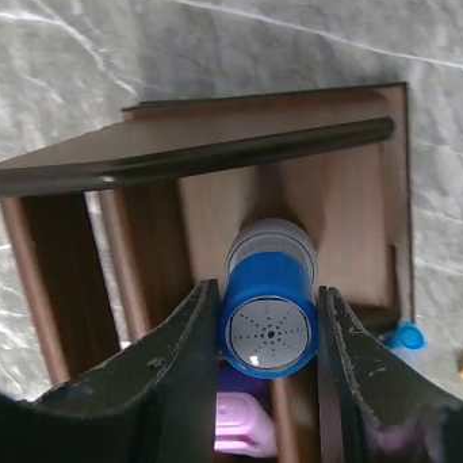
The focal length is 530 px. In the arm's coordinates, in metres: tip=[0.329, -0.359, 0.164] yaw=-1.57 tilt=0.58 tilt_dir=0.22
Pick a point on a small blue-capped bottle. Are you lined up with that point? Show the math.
Small blue-capped bottle: at (267, 333)
Where the gripper would land: (275, 296)
Error right in the picture: about 0.002 m
Error up in the picture: about -0.002 m
Picture right, in the arm's axes = (cos(yaw), sin(yaw)) = (cos(-1.57), sin(-1.57)) = (0.001, -1.000)
Picture up, in the arm's axes = (-sin(yaw), cos(yaw)) = (1.000, 0.001)
Move = error right * picture right + error up * picture up = 0.002 * (0.001, -1.000) + (-0.002) * (1.000, 0.001) = (-0.002, -0.002) m
Goal = tip + move = (0.329, -0.359) + (-0.002, -0.002) = (0.327, -0.361) m
Length of the move = sqrt((-0.002)^2 + (-0.002)^2) = 0.003 m
Lined up (within 0.02 m)? 0.003 < 0.02, so yes
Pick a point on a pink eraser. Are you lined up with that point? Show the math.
Pink eraser: at (240, 428)
Where the gripper would land: (275, 296)
Error right in the picture: about -0.015 m
Error up in the picture: about -0.058 m
Picture right, in the arm's axes = (cos(yaw), sin(yaw)) = (cos(-1.57), sin(-1.57)) = (0.001, -1.000)
Picture up, in the arm's axes = (-sin(yaw), cos(yaw)) = (1.000, 0.001)
Move = error right * picture right + error up * picture up = -0.015 * (0.001, -1.000) + (-0.058) * (1.000, 0.001) = (-0.058, 0.015) m
Goal = tip + move = (0.329, -0.359) + (-0.058, 0.015) = (0.271, -0.344) m
Length of the move = sqrt((-0.058)^2 + 0.015^2) = 0.060 m
Lined up (within 0.02 m)? 0.060 >= 0.02, so no
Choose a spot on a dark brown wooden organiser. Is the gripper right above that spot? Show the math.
Dark brown wooden organiser: at (332, 196)
Where the gripper would land: (275, 296)
Error right in the picture: about 0.011 m
Error up in the picture: about 0.015 m
Picture right, in the arm's axes = (cos(yaw), sin(yaw)) = (cos(-1.57), sin(-1.57)) = (0.001, -1.000)
Picture up, in the arm's axes = (-sin(yaw), cos(yaw)) = (1.000, 0.001)
Move = error right * picture right + error up * picture up = 0.011 * (0.001, -1.000) + 0.015 * (1.000, 0.001) = (0.015, -0.011) m
Goal = tip + move = (0.329, -0.359) + (0.015, -0.011) = (0.344, -0.370) m
Length of the move = sqrt(0.015^2 + (-0.011)^2) = 0.019 m
Lined up (within 0.02 m)? 0.019 < 0.02, so yes
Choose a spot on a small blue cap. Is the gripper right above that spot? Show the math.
Small blue cap: at (406, 337)
Where the gripper would land: (275, 296)
Error right in the picture: about 0.042 m
Error up in the picture: about -0.037 m
Picture right, in the arm's axes = (cos(yaw), sin(yaw)) = (cos(-1.57), sin(-1.57)) = (0.001, -1.000)
Picture up, in the arm's axes = (-sin(yaw), cos(yaw)) = (1.000, 0.001)
Move = error right * picture right + error up * picture up = 0.042 * (0.001, -1.000) + (-0.037) * (1.000, 0.001) = (-0.037, -0.042) m
Goal = tip + move = (0.329, -0.359) + (-0.037, -0.042) = (0.292, -0.401) m
Length of the move = sqrt((-0.037)^2 + (-0.042)^2) = 0.056 m
Lined up (within 0.02 m)? 0.056 >= 0.02, so no
